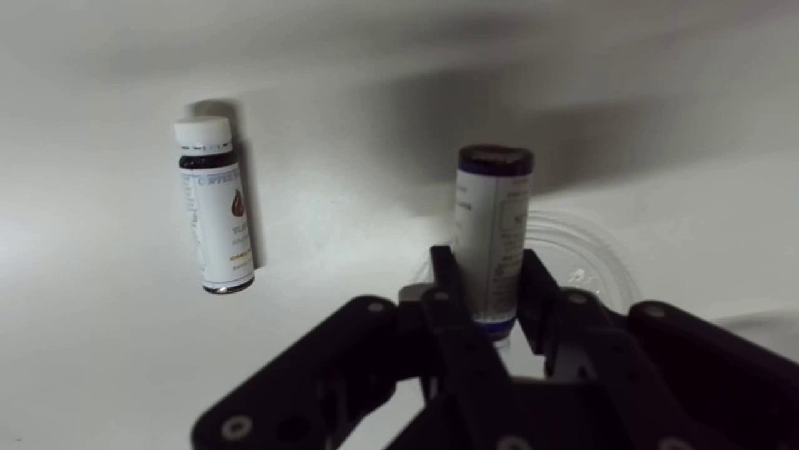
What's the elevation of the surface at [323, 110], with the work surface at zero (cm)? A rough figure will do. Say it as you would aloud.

zero centimetres

